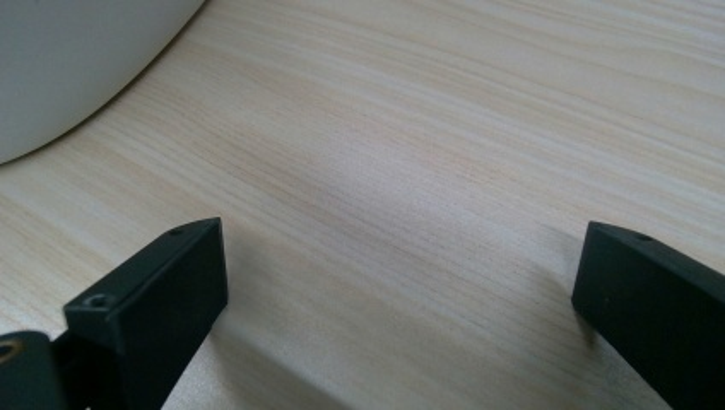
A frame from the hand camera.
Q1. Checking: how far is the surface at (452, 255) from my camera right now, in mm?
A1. 106

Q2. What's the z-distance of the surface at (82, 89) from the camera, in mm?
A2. 117

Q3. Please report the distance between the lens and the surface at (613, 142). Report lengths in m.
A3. 0.123

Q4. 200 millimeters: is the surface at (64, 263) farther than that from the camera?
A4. No

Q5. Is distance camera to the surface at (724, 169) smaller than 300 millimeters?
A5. Yes

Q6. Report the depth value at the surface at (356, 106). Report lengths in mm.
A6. 130

